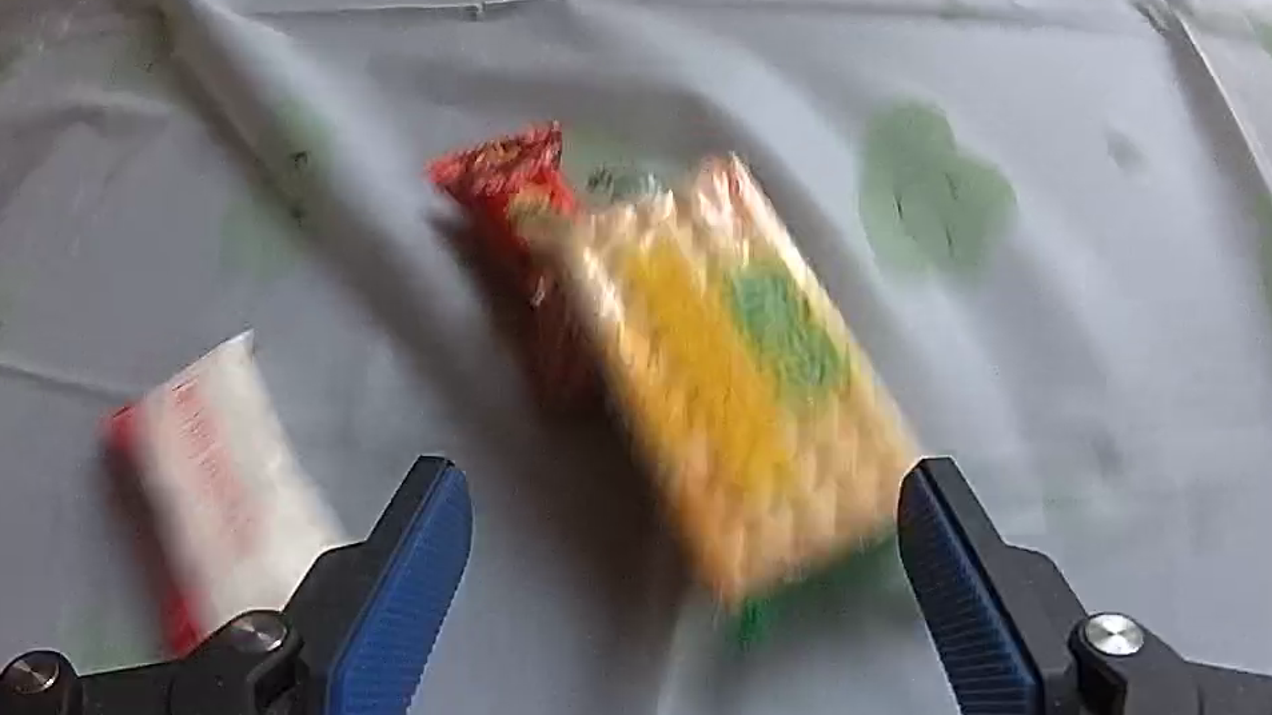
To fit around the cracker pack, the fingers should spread 0.047 metres.
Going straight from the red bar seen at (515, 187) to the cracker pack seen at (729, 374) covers 0.080 metres.
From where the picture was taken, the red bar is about 0.203 metres away.
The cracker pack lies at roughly 0.156 metres from the camera.
